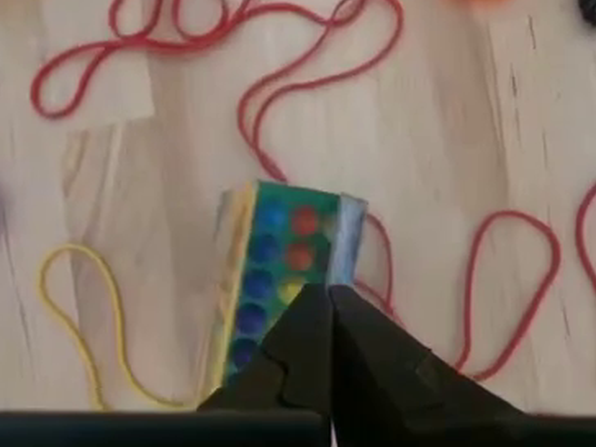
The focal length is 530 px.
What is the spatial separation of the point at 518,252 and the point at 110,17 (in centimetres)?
19.9

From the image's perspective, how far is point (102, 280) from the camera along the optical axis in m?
0.229

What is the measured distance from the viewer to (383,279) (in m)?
0.216

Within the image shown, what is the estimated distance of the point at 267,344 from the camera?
7.8 centimetres

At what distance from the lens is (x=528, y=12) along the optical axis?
214 mm

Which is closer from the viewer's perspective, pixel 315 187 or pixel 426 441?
pixel 426 441

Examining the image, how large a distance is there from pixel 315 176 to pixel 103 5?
0.403ft

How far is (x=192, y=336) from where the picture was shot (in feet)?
0.733

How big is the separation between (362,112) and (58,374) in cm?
17.3

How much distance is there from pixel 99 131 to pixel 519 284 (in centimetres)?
18.7

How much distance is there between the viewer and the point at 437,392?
65 millimetres

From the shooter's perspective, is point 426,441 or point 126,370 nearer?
point 426,441

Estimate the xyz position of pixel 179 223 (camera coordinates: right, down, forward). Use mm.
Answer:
(-51, 0, 226)

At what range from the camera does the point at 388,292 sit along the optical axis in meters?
0.215

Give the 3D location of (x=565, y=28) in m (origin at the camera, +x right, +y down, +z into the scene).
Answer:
(0.107, -0.078, 0.212)

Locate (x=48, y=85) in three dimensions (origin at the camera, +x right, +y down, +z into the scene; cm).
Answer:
(-11.3, -6.2, 23.5)

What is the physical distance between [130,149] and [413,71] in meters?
0.125

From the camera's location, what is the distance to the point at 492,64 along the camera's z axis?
21.4 cm

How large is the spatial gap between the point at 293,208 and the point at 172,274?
7.7cm

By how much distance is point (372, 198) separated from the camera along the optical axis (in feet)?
0.714
